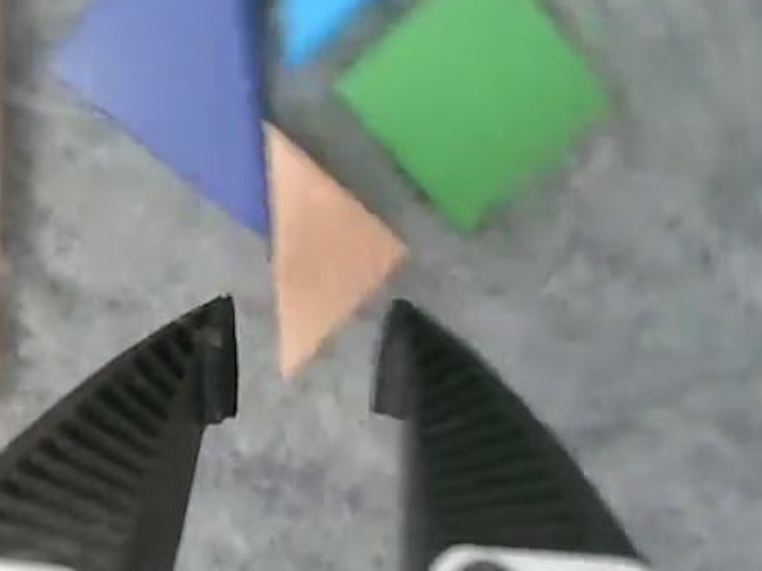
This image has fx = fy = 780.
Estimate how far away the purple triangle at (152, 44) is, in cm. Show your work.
Real size ≈ 3.3 cm
Edge pixels: (58, 51), (256, 38)
Apparent size = sqrt((256 - 58)^2 + (51 - 38)^2) = 198 px
Distance = focal length * real size / apparent size = 780 * 3.3 / 198 = 13.0 cm
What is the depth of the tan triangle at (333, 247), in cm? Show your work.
Real size ≈ 2.4 cm
Edge pixels: (273, 251), (403, 243)
Apparent size = sqrt((403 - 273)^2 + (251 - 243)^2) = 130 px
Distance = focal length * real size / apparent size = 780 * 2.4 / 130 = 14.4 cm
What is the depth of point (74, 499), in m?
0.084
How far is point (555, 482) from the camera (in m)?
0.088
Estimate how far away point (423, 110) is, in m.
0.134
